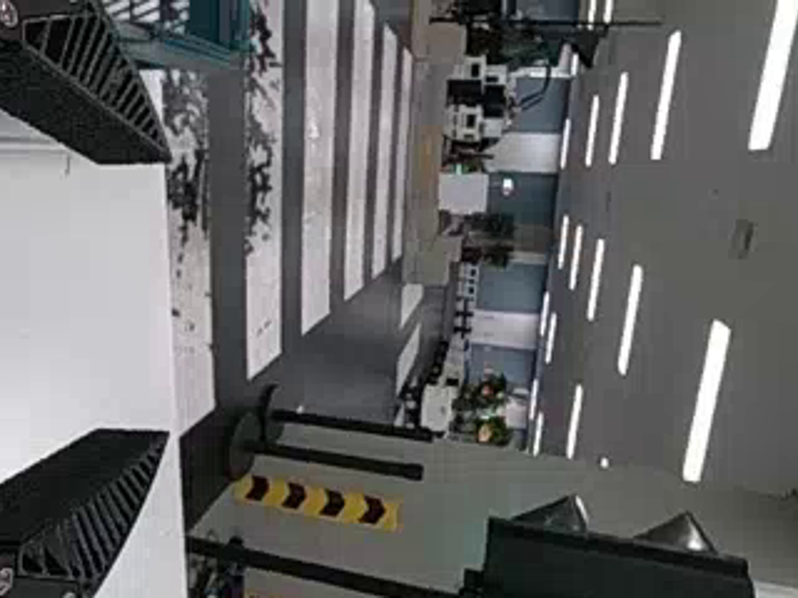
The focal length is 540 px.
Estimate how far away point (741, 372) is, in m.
3.35
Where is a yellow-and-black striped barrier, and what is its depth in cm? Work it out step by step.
Location: (345, 507)
Edges: (235, 487), (397, 517)
Size in the image = sqrt((397 - 235)^2 + (517 - 487)^2) = 165 px
Physical size: about 78.9 cm
Distance = focal length * physical size / size in the image = 540 * 78.9 / 165 = 258.2 cm
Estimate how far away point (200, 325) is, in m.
2.15
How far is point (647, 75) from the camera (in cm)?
643.3
